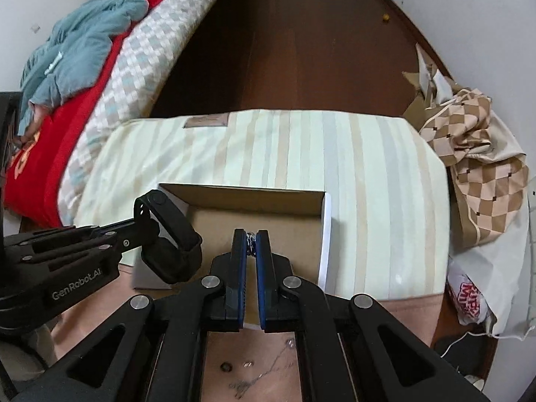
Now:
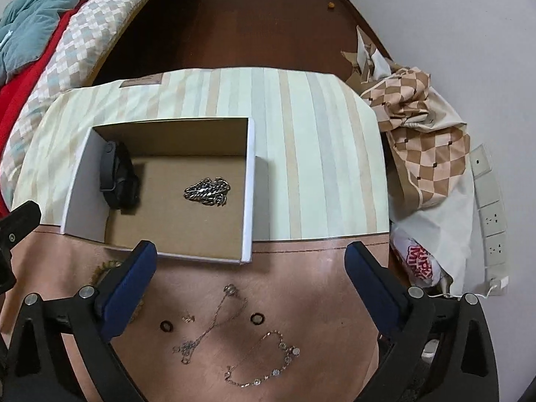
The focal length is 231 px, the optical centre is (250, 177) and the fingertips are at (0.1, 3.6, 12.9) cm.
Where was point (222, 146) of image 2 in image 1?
[294, 207]
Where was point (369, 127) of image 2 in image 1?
[437, 181]
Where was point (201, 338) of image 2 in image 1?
[256, 379]
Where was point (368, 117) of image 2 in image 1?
[437, 170]
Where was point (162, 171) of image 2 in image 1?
[232, 226]
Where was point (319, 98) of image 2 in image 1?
[391, 150]
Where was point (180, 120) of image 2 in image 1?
[258, 189]
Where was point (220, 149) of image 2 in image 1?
[292, 209]
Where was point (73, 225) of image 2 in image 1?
[143, 278]
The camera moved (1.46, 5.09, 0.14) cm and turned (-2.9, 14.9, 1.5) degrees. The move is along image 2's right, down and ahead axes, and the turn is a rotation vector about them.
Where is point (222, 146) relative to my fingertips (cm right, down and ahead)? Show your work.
In image 1: (294, 207)
Lens distortion: small
With the camera's turn undone = (294, 207) rotated by (2.9, -14.9, -1.5) degrees = (234, 194)
Parallax in y = 194 - 146 = 48 px
Pixels from centre = 194 - 177 = 17 px
Depth = (focal length × move down - pixels from centre × move ahead) / parallax = (231 × 5.09 - 17 × 0.14) / 48 = (1175.79 - 2.38) / 48 = 1173.41 / 48 = 24.4 cm
Right of the camera ≈ -3.1 cm
Down from the camera ≈ -3.4 cm
Offset = (right, down, depth) - fingertips = (-3.1, -3.4, 24.4) - (0.1, 3.6, 12.9) = (-3.2, -7.0, 11.5) cm
Would the fingertips close on that exact spot? no
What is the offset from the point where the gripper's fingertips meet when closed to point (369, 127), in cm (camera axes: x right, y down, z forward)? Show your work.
In image 1: (437, 181)
Lens distortion: too large to triangulate
Estimated depth ≈ 25.5 cm
Right of the camera ≈ 14.8 cm
Down from the camera ≈ -6.3 cm
Offset = (right, down, depth) - fingertips = (14.8, -6.3, 25.5) - (0.1, 3.6, 12.9) = (14.7, -9.9, 12.6) cm
Would the fingertips close on that exact spot? no
